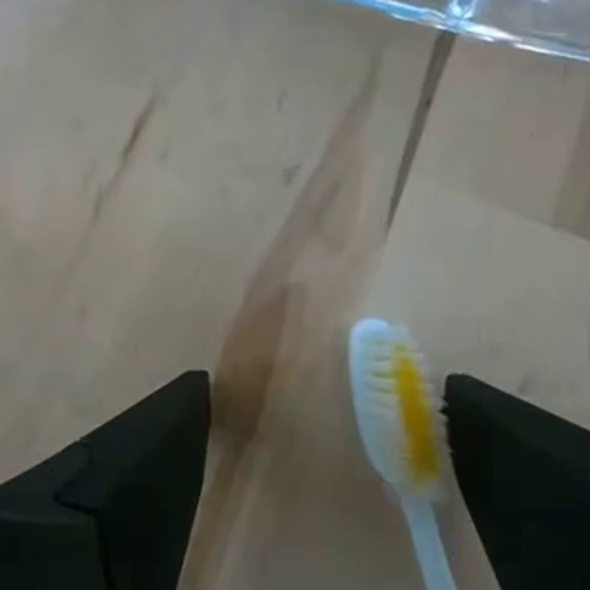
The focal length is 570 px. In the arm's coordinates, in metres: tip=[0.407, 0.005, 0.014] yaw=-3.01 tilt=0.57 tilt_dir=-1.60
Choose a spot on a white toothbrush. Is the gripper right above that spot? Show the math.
White toothbrush: pixel (398, 405)
Spot straight below the gripper: (324, 395)
Gap right in the picture ≈ 0.015 m
Gap up in the picture ≈ -0.002 m
Picture right, in the arm's axes = (cos(yaw), sin(yaw)) = (cos(-3.01), sin(-3.01)) = (-0.991, -0.131)
Picture up, in the arm's axes = (-sin(yaw), cos(yaw)) = (0.131, -0.991)
Move = gap right * picture right + gap up * picture up = 0.015 * (-0.991, -0.131) + (-0.002) * (0.131, -0.991) = (-0.015, 0.000) m
New position = tip + move = (0.407, 0.005) + (-0.015, 0.000) = (0.392, 0.005) m
Distance to move = sqrt((-0.015)^2 + 0.000^2) = 0.015 m
Lined up (within 0.02 m)? 0.015 < 0.02, so yes
